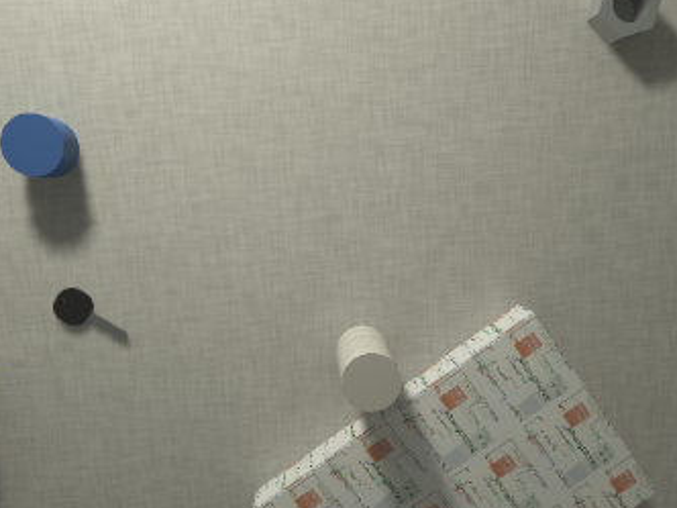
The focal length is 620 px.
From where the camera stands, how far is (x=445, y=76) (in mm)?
441

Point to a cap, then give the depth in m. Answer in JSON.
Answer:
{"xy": [39, 145], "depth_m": 0.409}

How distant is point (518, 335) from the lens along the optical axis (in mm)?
427

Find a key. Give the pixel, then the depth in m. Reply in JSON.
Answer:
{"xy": [82, 311], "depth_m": 0.444}

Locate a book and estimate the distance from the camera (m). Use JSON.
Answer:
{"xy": [451, 486], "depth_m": 0.436}

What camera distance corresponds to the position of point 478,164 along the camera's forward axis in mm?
448

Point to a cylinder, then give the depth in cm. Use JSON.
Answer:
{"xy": [368, 370], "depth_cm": 37.7}

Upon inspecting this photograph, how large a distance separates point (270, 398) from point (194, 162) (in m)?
0.18

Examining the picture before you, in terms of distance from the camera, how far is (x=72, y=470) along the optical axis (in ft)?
1.50

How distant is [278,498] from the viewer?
0.43 metres

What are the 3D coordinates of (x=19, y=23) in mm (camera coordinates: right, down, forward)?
(-212, -152, 428)

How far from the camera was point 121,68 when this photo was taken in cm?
43.3

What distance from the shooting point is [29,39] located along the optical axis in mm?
429

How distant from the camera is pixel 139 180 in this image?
440mm

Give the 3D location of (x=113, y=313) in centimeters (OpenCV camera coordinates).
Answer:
(-16.2, 4.3, 44.8)
